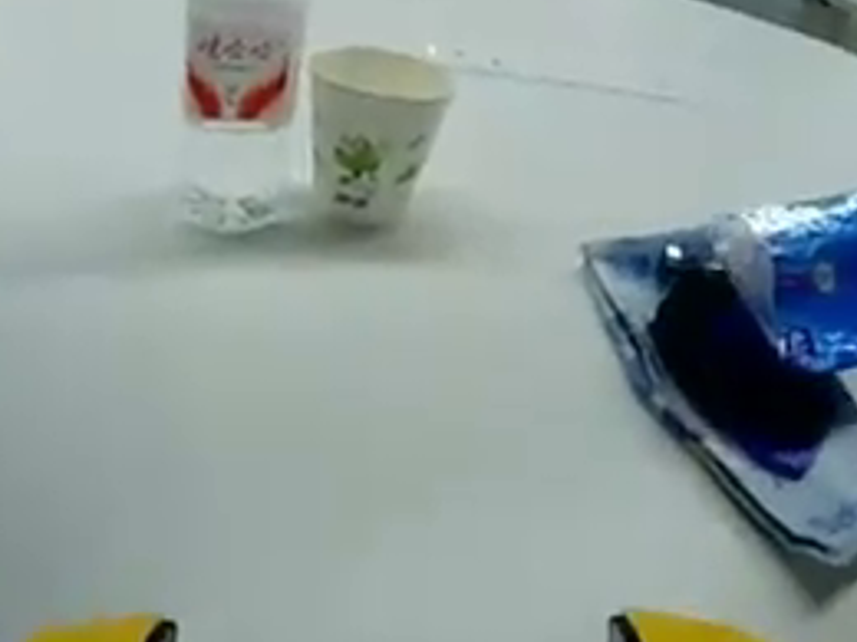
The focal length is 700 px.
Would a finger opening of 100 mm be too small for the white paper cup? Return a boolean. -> False
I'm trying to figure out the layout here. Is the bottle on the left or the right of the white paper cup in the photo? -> Left.
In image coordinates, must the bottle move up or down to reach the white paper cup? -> Down.
